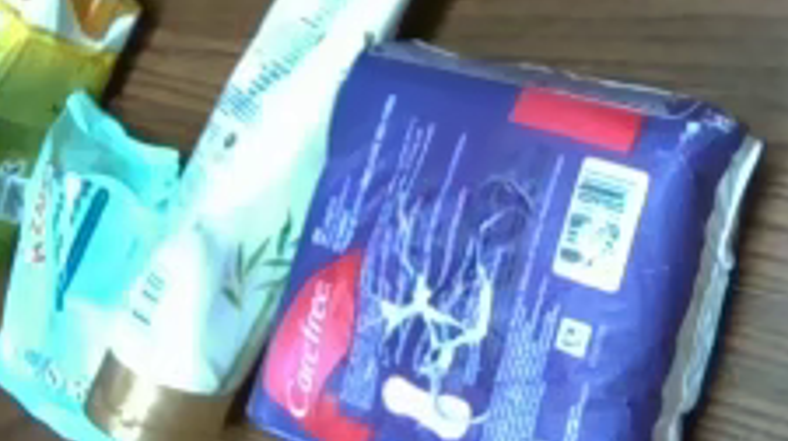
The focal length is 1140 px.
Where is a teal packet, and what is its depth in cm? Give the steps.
Position in the image: (99, 190)
Endpoints: (62, 434), (102, 115)
Apparent span = √((102 − 62)² + (434 − 115)²) = 321 px
Real span ≈ 12.6 cm
Distance from the camera = focal length × real span ÷ apparent span = 1140 × 12.6 ÷ 321 = 44.7 cm
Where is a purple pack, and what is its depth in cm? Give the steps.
Position in the image: (506, 292)
Endpoints: (300, 252), (707, 358)
Apparent span = √((707 − 300)² + (358 − 252)²) = 421 px
Real span ≈ 12.3 cm
Distance from the camera = focal length × real span ÷ apparent span = 1140 × 12.3 ÷ 421 = 33.3 cm
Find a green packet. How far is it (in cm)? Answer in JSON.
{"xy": [47, 26], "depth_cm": 43.0}
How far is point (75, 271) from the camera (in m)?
0.424
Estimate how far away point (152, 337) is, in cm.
38.1
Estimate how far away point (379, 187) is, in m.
0.329
